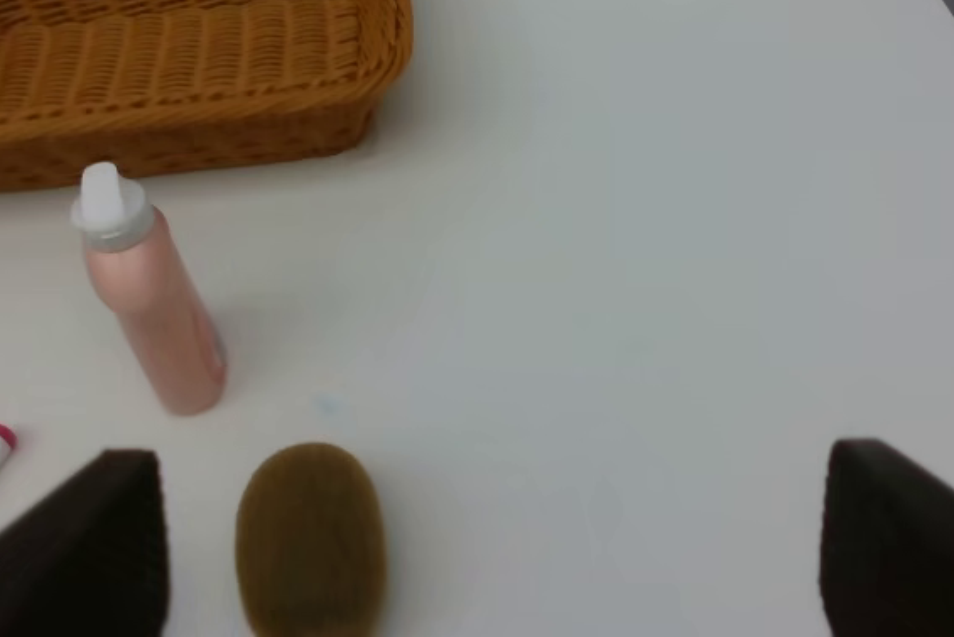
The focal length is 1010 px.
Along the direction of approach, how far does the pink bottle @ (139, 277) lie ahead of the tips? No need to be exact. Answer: about 10 inches
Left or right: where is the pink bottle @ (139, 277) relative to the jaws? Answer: left
